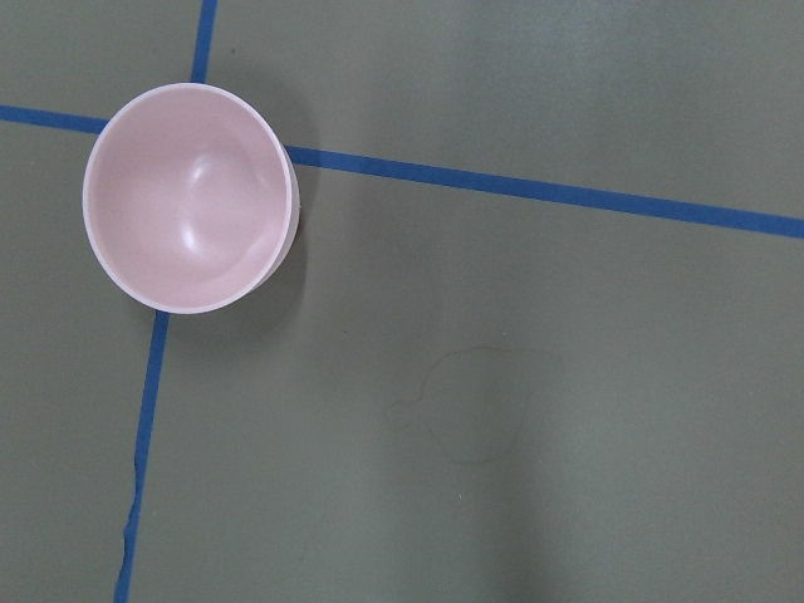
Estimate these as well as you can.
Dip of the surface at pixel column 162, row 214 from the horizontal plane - 43 degrees
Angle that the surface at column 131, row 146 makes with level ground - 65 degrees
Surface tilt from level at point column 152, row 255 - 63 degrees
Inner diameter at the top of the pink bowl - 114mm
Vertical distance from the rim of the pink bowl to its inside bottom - 53mm
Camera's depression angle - 80 degrees
